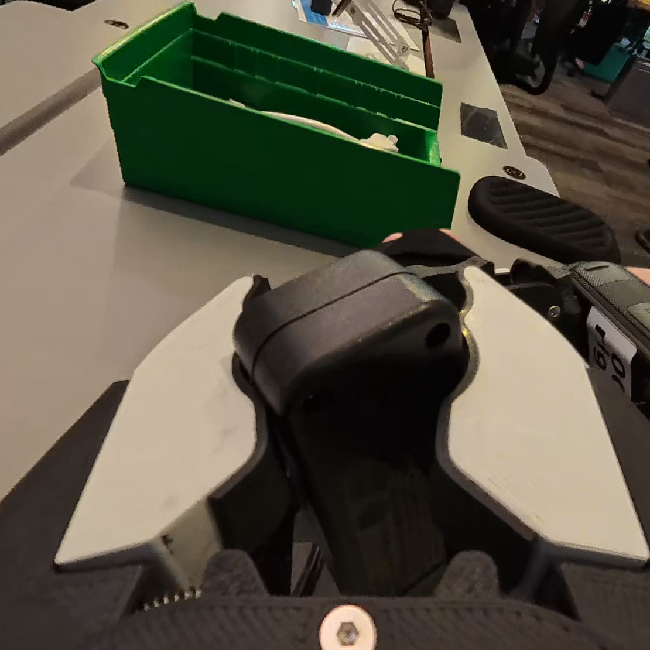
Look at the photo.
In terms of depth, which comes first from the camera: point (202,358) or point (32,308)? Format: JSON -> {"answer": "point (202,358)"}
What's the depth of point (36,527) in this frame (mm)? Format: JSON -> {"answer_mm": 69}
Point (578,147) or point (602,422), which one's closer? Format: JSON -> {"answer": "point (602,422)"}
